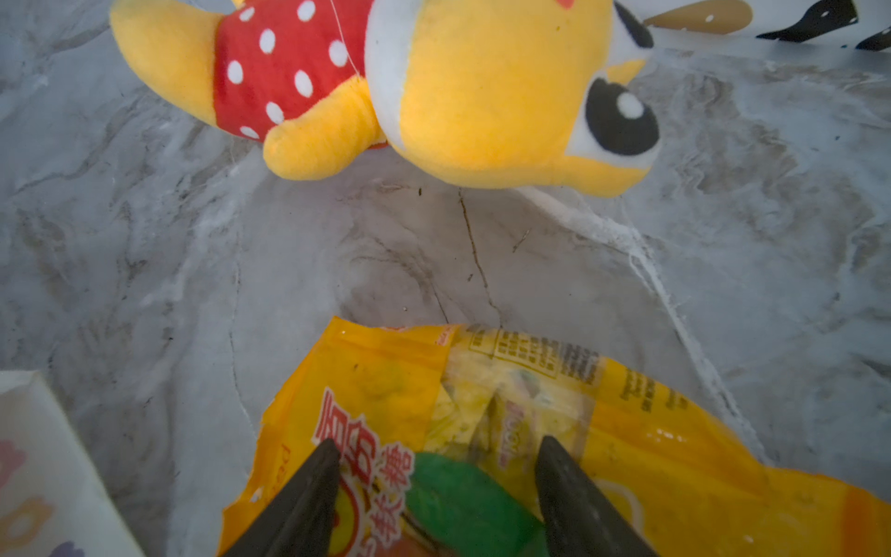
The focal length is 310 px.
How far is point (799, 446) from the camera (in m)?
0.127
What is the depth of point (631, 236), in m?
0.153
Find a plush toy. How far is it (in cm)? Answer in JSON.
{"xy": [487, 86], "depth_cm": 9.5}
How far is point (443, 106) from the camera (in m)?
0.098
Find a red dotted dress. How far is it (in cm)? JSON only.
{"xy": [289, 45], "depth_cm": 12.4}
